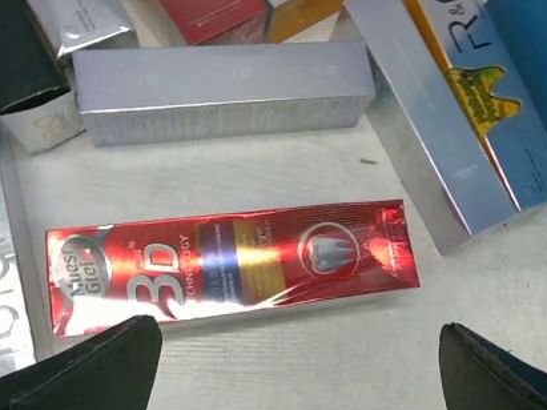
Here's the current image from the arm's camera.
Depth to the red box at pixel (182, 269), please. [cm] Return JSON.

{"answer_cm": 27.1}

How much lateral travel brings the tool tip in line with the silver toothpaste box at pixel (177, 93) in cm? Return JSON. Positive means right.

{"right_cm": -7.4}

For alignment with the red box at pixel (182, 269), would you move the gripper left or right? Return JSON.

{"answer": "left"}

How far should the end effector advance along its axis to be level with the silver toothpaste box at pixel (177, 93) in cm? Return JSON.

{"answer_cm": 17.5}

